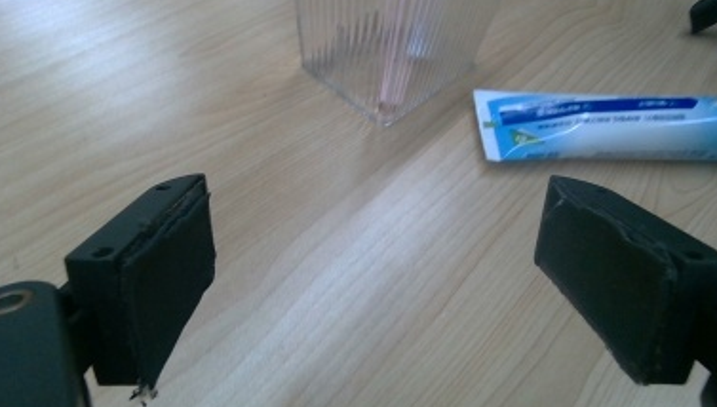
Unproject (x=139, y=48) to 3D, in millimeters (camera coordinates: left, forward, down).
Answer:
(151, 280, -107)

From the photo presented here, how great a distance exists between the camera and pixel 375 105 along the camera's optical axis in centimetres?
24.8

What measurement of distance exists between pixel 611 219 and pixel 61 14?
370 millimetres

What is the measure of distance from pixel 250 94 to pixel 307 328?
0.155 meters

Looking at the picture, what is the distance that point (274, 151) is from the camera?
0.239m

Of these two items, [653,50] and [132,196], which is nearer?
[132,196]

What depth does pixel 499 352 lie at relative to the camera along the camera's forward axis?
0.186m

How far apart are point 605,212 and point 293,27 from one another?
0.912 feet

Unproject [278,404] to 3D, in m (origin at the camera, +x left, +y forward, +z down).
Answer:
(0.033, 0.167, 0.082)

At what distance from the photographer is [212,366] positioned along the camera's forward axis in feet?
0.569

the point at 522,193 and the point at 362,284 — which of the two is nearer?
the point at 362,284

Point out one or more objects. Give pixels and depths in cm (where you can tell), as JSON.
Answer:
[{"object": "tube", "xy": [617, 126], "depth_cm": 23.5}, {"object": "clear ribbed plastic holder", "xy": [388, 40]}]

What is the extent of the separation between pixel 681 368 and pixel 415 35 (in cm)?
17.9

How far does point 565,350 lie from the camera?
0.189 meters

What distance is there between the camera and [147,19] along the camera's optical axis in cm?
29.8

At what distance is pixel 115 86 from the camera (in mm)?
258

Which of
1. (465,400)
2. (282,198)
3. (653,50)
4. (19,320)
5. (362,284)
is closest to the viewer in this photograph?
(19,320)

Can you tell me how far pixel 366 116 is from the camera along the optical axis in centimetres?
26.0
